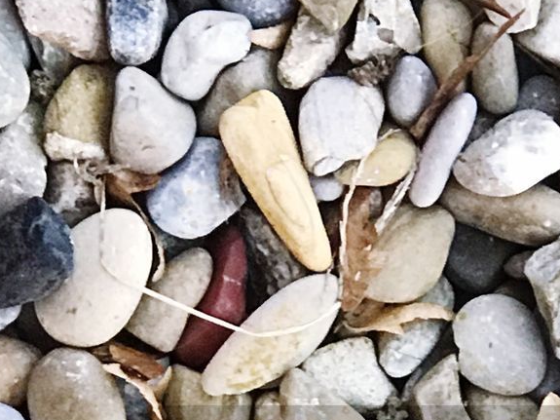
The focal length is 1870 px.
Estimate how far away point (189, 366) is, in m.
0.426
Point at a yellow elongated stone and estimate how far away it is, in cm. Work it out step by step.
Position in the image: (276, 174)
Endpoints: (242, 99), (319, 271)
Apparent span = √((319 − 242)² + (271 − 99)²) = 188 px
Physical span ≈ 4.1 cm
Distance = focal length × physical span ÷ apparent span = 1870 × 4.1 ÷ 188 = 40.8 cm
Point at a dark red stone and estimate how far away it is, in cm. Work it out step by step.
Position in the image: (217, 302)
Endpoints: (193, 369), (240, 233)
Apparent span = √((240 − 193)² + (369 − 233)²) = 144 px
Physical span ≈ 3.2 cm
Distance = focal length × physical span ÷ apparent span = 1870 × 3.2 ÷ 144 = 41.6 cm
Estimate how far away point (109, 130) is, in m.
0.413
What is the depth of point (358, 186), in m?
0.420
